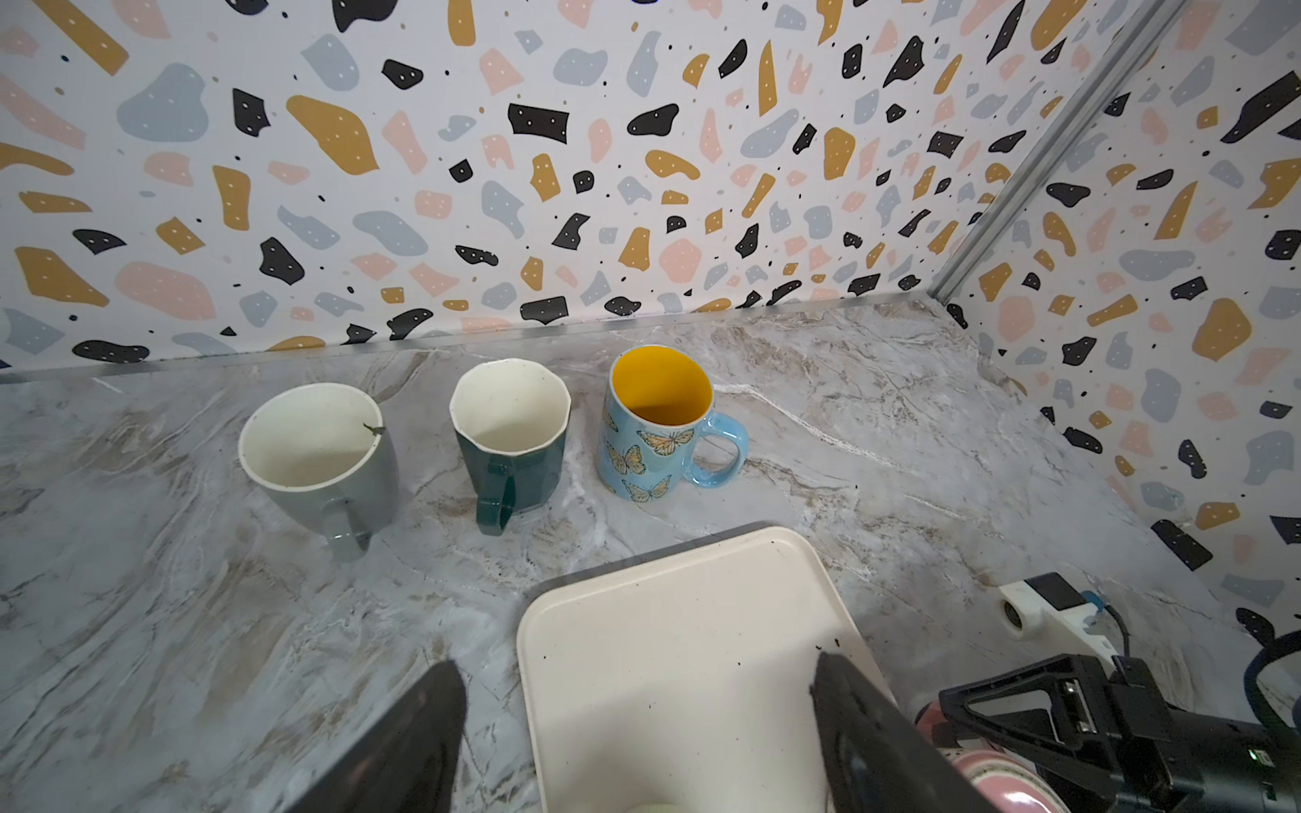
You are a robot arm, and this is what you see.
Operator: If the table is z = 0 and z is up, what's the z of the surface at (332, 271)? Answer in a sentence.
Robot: It's 66 mm up.
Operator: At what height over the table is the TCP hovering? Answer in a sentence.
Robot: I'd estimate 273 mm.
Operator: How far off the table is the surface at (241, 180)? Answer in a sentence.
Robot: Its height is 148 mm.
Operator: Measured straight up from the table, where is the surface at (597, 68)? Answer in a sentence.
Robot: It's 238 mm up.
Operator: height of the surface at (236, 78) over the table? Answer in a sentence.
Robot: Its height is 215 mm.
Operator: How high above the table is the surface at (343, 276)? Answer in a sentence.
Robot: It's 60 mm up.
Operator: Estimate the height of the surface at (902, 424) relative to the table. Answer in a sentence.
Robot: Its height is 0 mm.
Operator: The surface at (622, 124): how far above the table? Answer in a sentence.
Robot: It's 198 mm up.
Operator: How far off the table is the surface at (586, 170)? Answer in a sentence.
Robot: It's 158 mm up.
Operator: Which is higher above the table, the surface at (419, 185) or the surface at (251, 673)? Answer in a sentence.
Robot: It's the surface at (419, 185).
